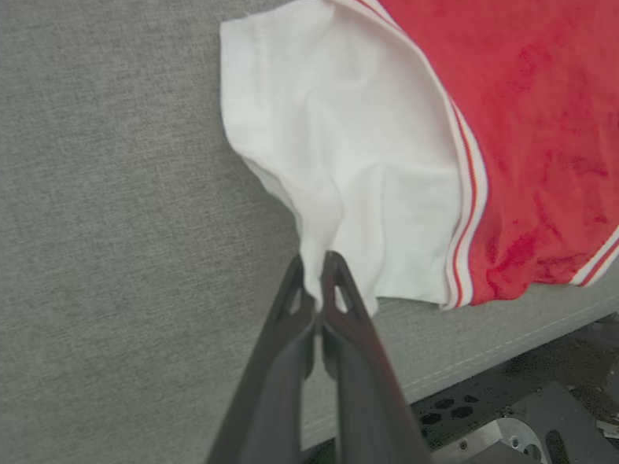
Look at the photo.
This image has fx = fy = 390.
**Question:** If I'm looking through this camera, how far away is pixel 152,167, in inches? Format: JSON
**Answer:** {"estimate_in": 5.5}

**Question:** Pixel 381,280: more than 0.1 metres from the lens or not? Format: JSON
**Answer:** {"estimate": true}

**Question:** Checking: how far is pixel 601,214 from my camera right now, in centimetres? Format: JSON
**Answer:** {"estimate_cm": 18.9}

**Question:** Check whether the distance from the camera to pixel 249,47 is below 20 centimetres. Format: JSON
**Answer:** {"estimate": true}

